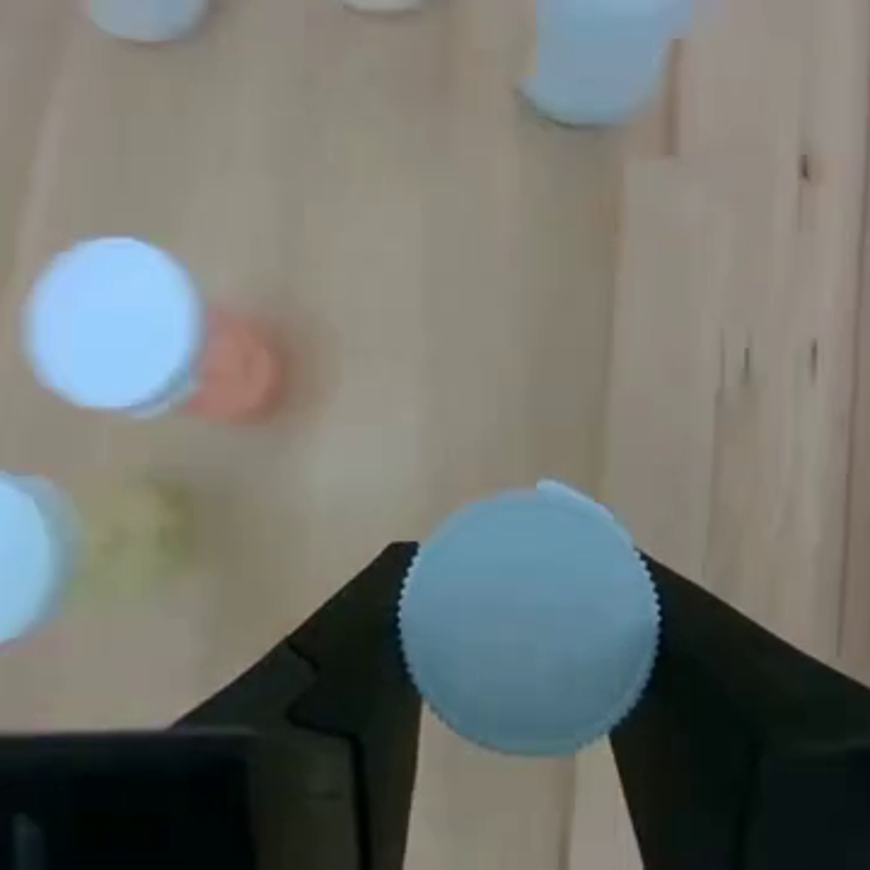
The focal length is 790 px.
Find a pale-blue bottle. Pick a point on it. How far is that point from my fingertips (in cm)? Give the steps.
Where the fingertips would meet: at (500, 580), depth ≈ 11.0 cm
Pale-blue bottle: at (528, 619), depth ≈ 7.7 cm
Ahead = object depth - fingertip depth = 7.7 - 11.0 = -3.3 cm
Right of the fingertips ≈ 0.0 cm
Down from the fingertips ≈ -0.2 cm
Straight-line distance = √(ahead² + right² + down²) = √((-3.3)² + 0.0² + (-0.2)²) = 3.3 cm
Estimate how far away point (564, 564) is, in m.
0.078
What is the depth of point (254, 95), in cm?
18.0
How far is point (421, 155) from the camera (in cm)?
17.7
